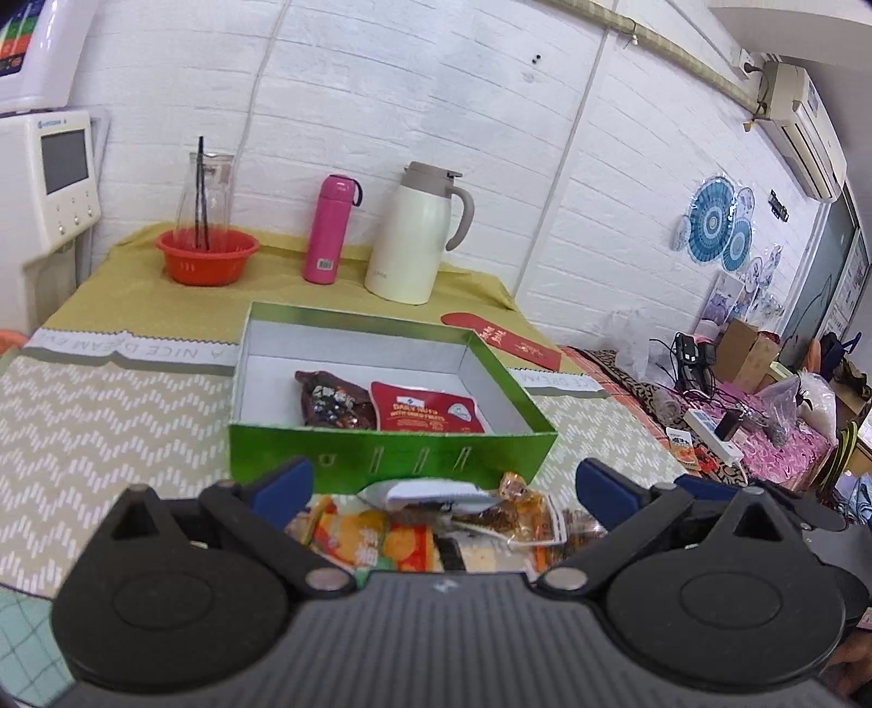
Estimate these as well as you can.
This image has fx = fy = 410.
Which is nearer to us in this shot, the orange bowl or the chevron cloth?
The chevron cloth is the nearer one.
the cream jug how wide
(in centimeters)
Maybe 14.4 cm.
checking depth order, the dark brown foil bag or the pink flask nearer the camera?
The nearer one is the dark brown foil bag.
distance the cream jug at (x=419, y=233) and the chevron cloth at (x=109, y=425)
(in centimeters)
About 57.2 cm apart.
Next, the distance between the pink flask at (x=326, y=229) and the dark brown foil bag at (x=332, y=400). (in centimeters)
It comes to 40.8 cm.
